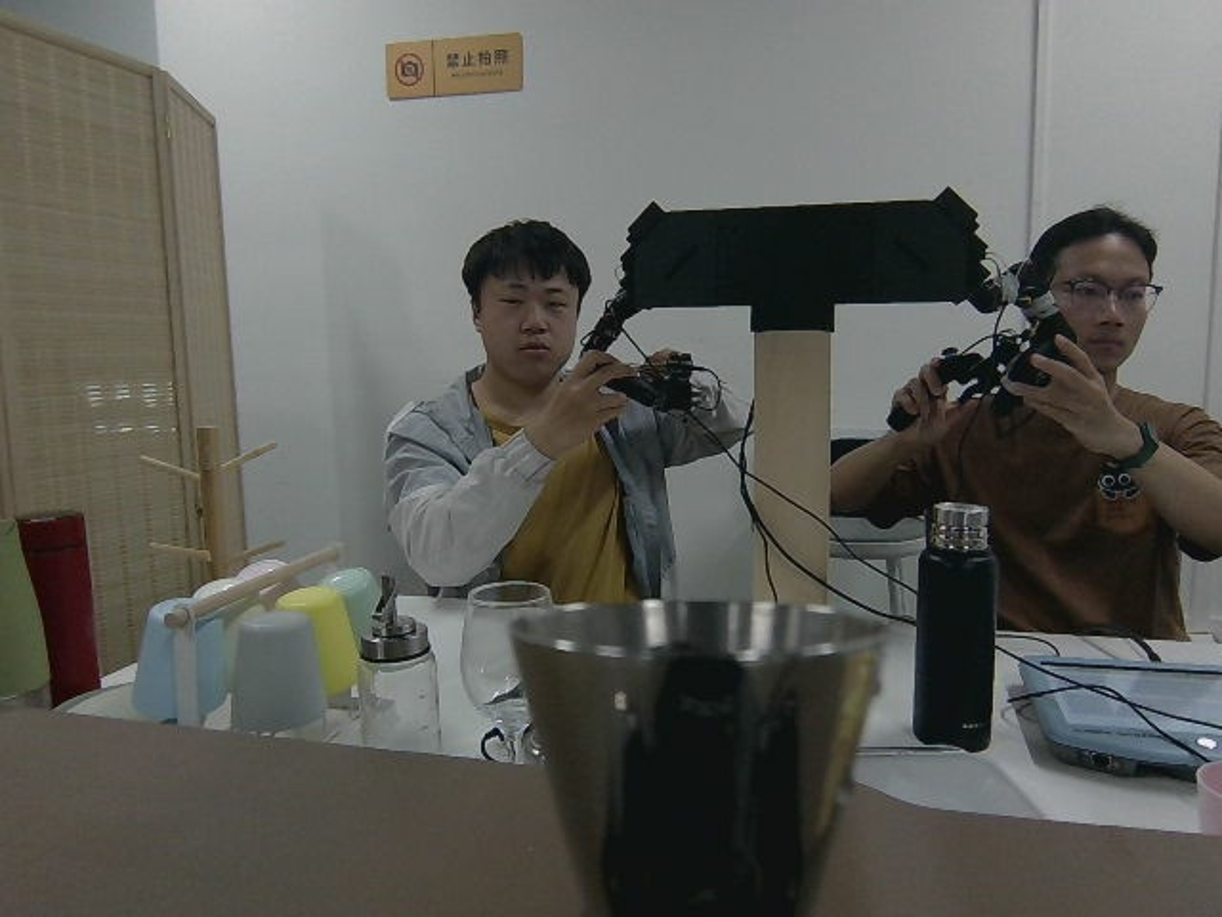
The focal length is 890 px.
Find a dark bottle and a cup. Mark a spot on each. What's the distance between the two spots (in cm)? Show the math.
Dark bottle: pixel (957, 583), depth ≈ 79.8 cm
Cup: pixel (277, 679), depth ≈ 69.8 cm
Gap in the image plane ≈ 57.6 cm
Depth gap = 79.8 − 69.8 = 10.0 cm
Distance = √(gap in the image plane² + depth gap²) = √(57.6² + 10.0²) = 58.5 cm
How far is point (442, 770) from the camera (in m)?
0.578
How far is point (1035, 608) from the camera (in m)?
1.431
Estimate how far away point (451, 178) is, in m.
2.497
